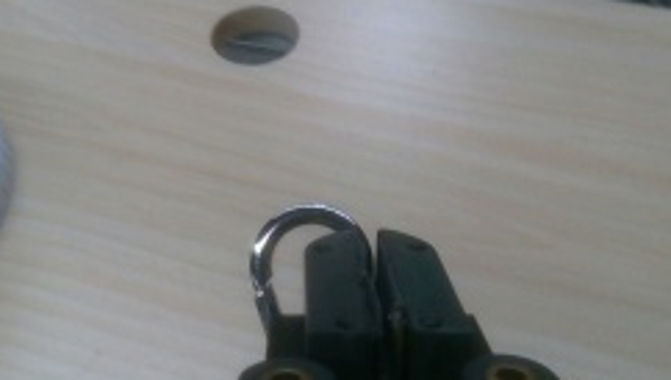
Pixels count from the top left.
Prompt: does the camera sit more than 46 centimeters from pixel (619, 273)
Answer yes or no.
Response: No.

